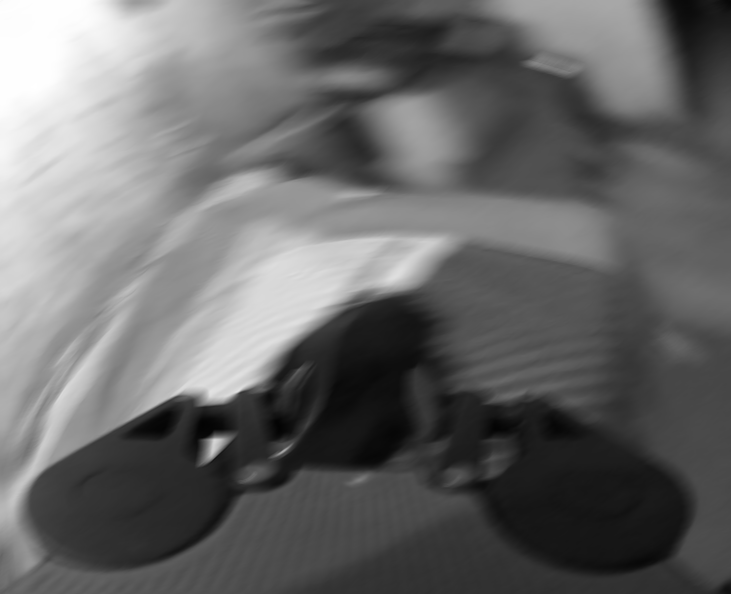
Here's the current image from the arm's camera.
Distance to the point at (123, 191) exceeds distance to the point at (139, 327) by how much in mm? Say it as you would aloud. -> Four hundred eighty-nine millimetres
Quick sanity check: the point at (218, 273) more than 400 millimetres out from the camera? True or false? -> True
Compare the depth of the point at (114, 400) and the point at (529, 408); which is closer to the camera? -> The point at (529, 408)
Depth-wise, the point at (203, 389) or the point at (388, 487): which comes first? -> The point at (388, 487)
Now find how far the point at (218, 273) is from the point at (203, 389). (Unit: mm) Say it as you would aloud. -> Two hundred ninety-six millimetres
